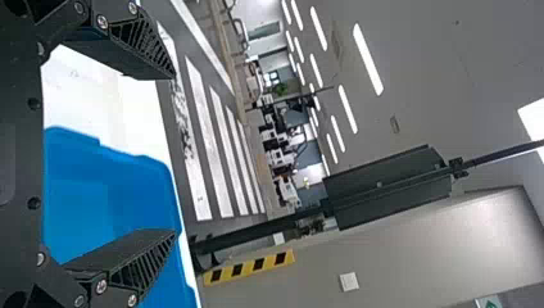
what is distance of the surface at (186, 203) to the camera I'd say 2.51 metres.
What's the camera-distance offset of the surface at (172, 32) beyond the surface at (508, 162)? The surface at (172, 32) sits 1.33 metres further back.
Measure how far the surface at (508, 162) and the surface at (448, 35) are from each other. They're about 1.25 metres apart.
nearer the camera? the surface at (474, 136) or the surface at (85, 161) The surface at (85, 161) is the nearer one.
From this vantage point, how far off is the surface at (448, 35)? About 2.57 metres.
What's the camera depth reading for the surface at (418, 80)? The camera is 3.32 metres from the surface at (418, 80).
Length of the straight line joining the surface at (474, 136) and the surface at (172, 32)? Around 3.66 metres.
